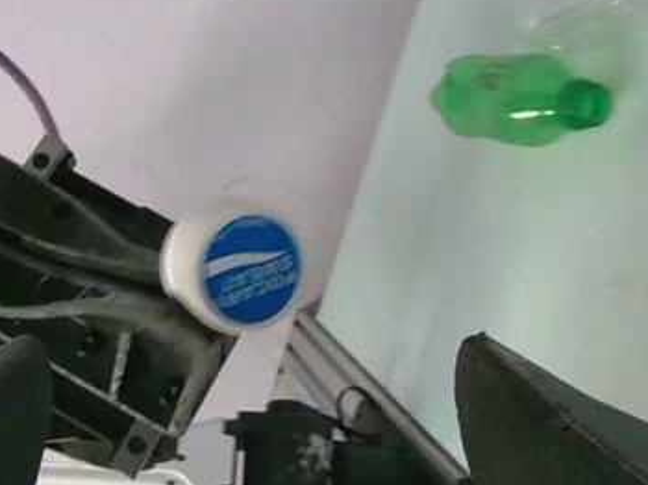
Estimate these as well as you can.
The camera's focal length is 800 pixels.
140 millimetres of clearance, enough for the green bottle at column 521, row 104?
yes

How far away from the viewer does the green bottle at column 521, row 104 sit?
0.511 metres

